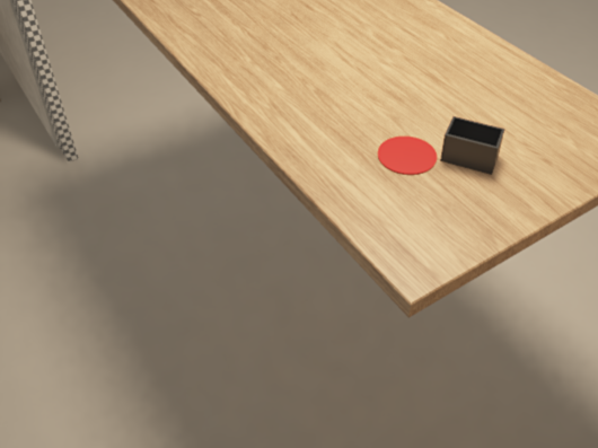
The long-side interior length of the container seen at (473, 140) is 8 cm.
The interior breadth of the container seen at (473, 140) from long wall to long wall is 5 cm.
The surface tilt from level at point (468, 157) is 90 deg.
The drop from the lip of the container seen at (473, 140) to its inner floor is 5 cm.
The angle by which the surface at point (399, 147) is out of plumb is 90 deg.
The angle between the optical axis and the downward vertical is 45 deg.
